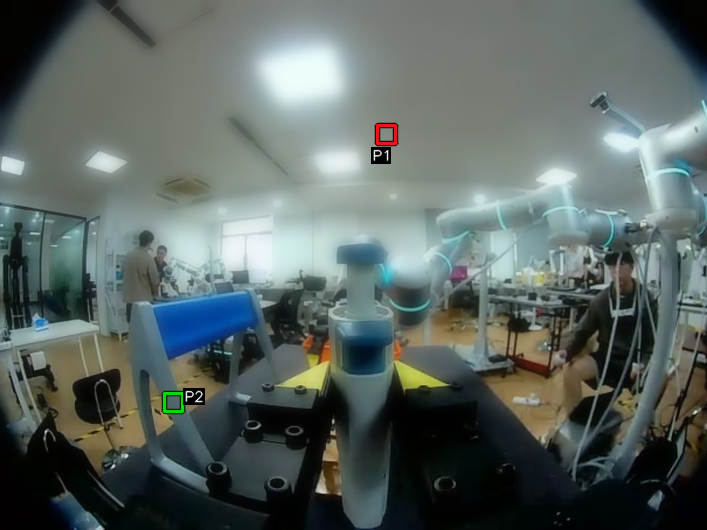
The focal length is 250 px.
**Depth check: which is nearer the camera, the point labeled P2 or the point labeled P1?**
the point labeled P2

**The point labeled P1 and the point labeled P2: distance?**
about 3.02 m

